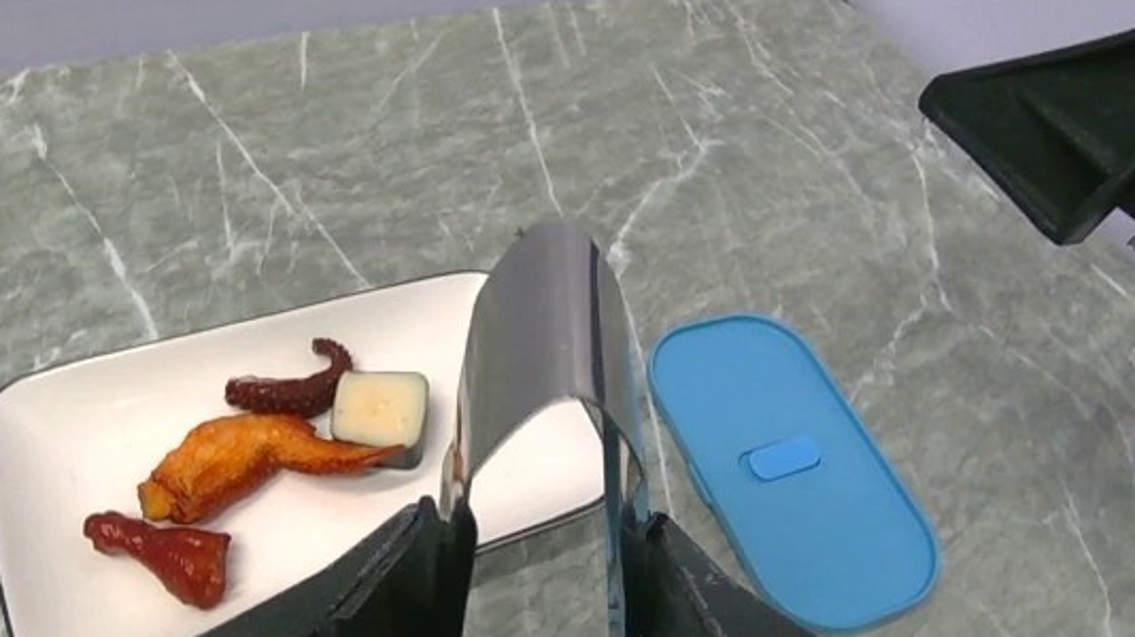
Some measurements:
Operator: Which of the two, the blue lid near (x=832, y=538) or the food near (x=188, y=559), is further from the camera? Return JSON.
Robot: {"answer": "blue lid"}
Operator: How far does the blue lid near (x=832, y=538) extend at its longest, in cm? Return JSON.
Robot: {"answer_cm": 18.8}
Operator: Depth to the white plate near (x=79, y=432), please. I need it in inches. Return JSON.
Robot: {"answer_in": 14.5}
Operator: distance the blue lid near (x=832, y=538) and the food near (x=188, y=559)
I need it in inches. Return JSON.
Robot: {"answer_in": 11.6}
